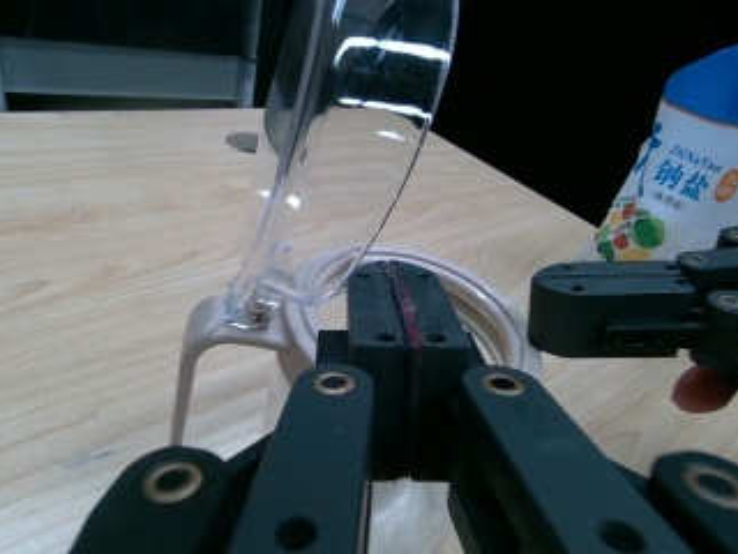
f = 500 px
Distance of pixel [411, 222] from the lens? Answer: 0.410m
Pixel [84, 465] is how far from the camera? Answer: 0.181m
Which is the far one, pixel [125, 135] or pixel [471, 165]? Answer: Pixel [471, 165]
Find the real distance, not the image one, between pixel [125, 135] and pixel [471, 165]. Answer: 0.351m
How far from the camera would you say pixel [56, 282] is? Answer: 0.253m
